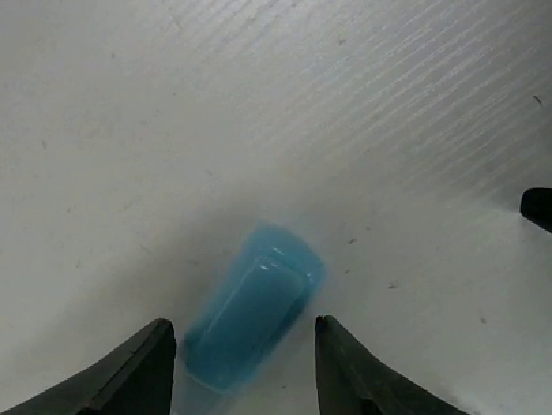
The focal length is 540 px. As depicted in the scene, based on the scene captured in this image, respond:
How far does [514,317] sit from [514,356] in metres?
0.013

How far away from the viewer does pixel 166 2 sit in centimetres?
13.8

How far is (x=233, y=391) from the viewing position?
15.9 centimetres

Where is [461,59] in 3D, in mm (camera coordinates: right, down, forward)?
(46, -36, 137)

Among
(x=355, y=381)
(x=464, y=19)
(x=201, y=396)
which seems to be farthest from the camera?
(x=201, y=396)

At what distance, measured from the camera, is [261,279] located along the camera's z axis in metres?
0.146

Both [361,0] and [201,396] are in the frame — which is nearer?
[361,0]

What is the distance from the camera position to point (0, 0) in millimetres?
140

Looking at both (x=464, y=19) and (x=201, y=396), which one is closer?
(x=464, y=19)

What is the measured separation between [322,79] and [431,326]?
0.075 meters

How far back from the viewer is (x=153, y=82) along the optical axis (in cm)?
14.2

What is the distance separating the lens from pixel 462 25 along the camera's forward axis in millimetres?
136

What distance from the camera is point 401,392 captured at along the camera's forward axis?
0.287 feet

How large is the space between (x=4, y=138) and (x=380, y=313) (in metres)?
0.115

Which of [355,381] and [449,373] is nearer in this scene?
[355,381]

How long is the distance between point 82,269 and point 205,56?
0.069 meters

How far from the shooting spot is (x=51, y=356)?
16.1 centimetres

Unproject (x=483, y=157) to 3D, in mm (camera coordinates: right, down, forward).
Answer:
(53, -13, 142)

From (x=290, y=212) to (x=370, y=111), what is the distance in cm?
3.3

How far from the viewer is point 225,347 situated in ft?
0.489

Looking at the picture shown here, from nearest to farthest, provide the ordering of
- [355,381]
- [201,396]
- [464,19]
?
1. [355,381]
2. [464,19]
3. [201,396]

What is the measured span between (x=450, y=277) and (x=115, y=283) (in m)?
0.095

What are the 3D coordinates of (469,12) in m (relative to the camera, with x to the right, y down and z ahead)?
(0.047, -0.047, 0.135)
